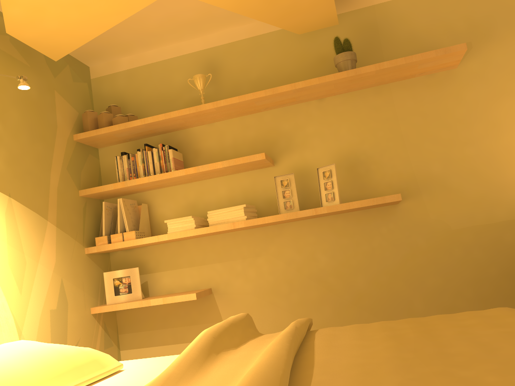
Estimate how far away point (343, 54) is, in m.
2.80
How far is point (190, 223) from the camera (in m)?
3.02
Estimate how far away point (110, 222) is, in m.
3.13
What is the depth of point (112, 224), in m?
3.12
